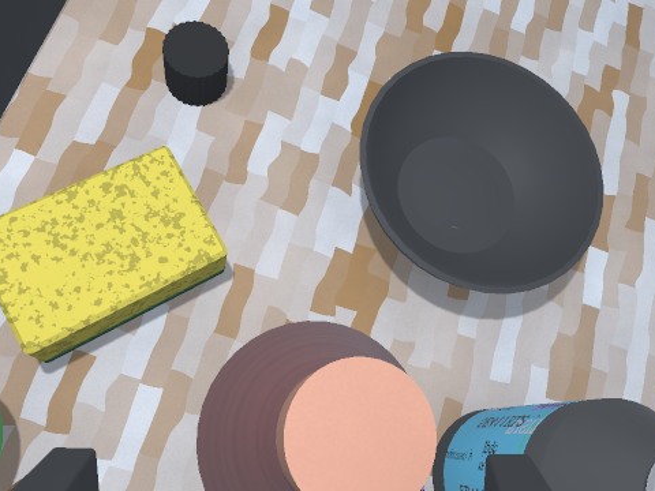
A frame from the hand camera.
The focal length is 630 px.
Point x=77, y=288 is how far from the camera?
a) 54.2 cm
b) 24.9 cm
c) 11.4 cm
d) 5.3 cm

b

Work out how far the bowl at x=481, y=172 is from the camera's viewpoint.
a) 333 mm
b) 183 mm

a

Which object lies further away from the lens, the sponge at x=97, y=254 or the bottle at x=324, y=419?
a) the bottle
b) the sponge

b

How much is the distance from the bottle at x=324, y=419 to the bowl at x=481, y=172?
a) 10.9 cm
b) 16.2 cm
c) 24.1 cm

c

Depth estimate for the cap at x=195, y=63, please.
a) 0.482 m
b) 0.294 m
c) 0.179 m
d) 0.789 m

b

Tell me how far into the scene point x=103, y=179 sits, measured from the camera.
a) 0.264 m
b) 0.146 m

a

